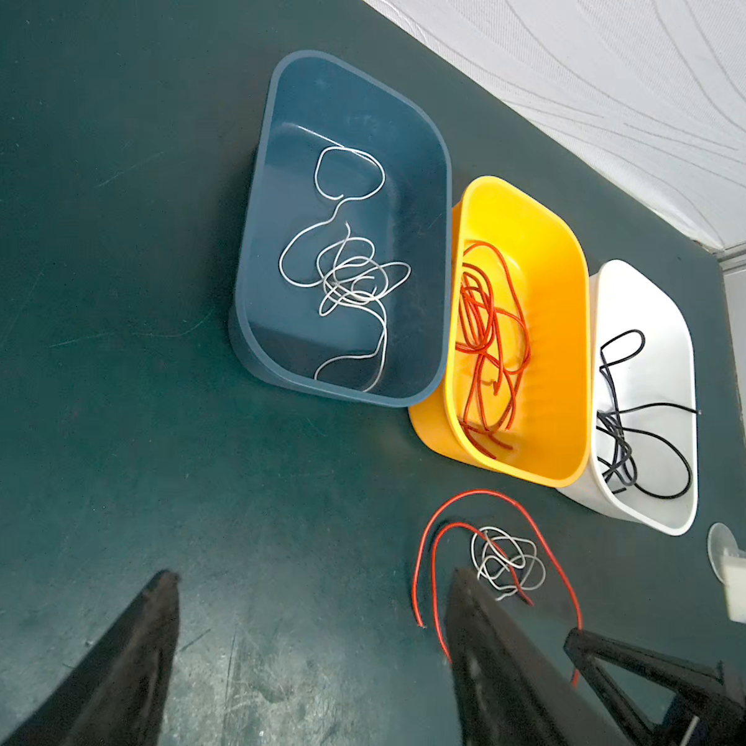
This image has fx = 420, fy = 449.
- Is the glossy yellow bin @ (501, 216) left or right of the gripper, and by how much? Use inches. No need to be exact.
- That's 7in right.
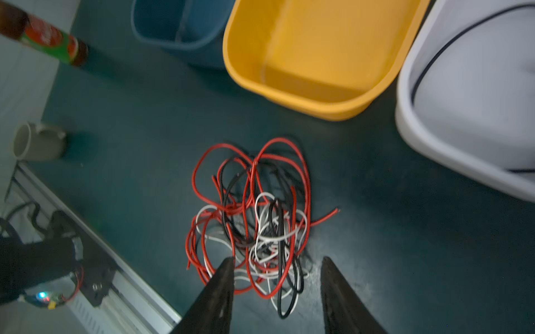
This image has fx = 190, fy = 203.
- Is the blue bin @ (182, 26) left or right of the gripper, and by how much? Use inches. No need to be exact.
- That's 6in left.
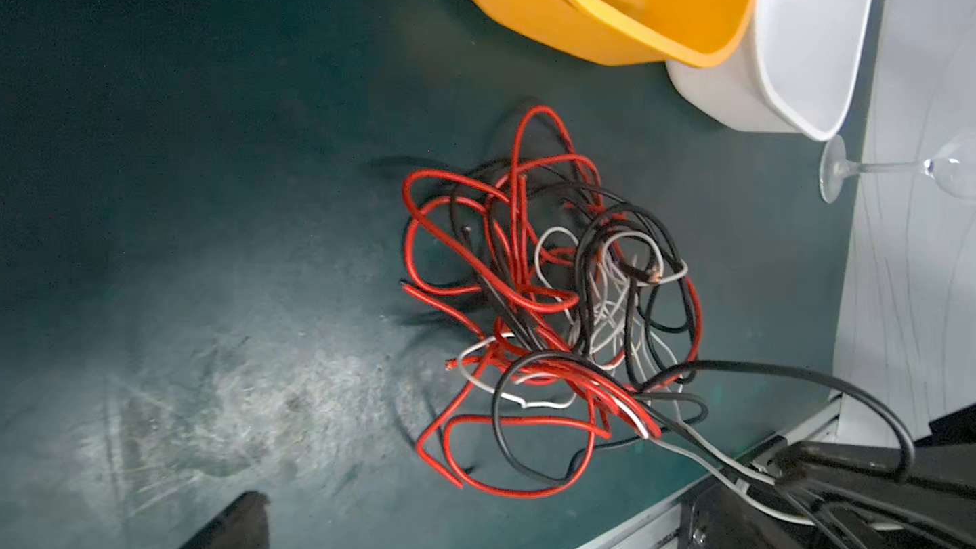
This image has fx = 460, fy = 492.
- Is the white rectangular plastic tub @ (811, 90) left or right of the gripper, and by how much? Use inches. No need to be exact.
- That's 10in right.
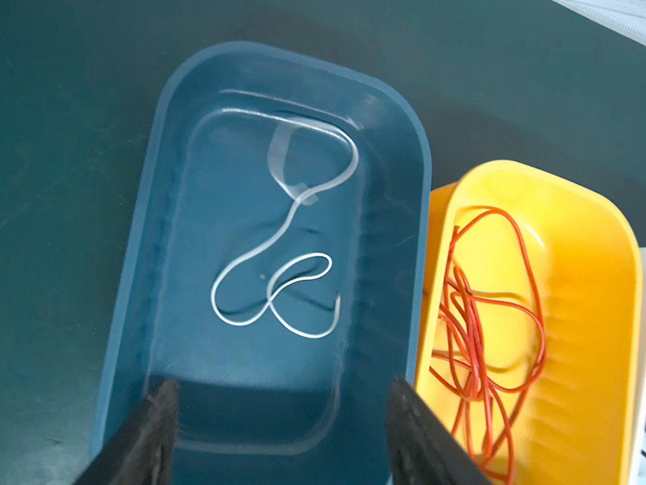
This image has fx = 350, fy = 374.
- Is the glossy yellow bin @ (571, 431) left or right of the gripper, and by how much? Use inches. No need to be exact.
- That's 8in right.
